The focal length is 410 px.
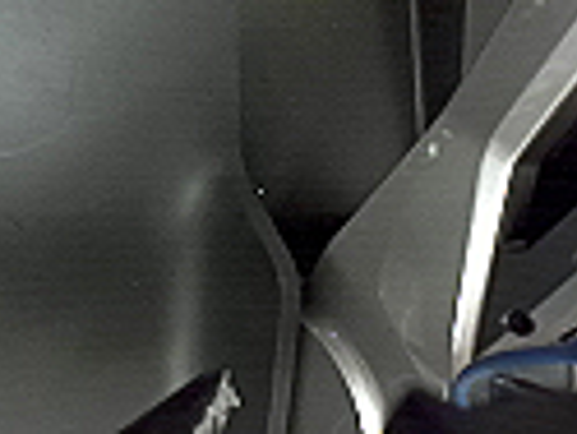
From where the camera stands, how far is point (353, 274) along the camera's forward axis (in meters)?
0.177

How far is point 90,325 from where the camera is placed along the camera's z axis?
0.544ft

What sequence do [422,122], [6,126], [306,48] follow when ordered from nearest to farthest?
[6,126], [306,48], [422,122]

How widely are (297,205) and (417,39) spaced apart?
18.0 centimetres

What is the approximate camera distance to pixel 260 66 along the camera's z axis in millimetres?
248

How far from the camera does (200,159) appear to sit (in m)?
0.191

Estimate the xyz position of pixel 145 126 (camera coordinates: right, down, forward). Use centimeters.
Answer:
(-6.1, -3.8, 17.5)

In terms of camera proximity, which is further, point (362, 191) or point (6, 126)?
point (362, 191)

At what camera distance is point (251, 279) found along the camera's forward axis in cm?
18.1

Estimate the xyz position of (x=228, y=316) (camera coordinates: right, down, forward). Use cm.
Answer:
(-2.8, 4.5, 18.7)

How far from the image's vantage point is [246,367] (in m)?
0.183

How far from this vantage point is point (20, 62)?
146 millimetres

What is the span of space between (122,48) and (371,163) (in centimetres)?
19.4

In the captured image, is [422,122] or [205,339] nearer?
[205,339]

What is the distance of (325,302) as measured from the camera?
18.5cm

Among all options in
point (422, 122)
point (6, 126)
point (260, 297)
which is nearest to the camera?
point (6, 126)

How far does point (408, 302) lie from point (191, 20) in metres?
0.153

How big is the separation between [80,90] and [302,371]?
0.150 metres

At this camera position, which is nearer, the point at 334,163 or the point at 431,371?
the point at 431,371

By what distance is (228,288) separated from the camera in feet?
0.611

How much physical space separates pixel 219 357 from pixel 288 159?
0.128 metres

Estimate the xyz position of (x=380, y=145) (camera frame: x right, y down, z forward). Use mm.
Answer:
(69, -54, 314)

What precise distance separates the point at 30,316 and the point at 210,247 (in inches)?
2.99
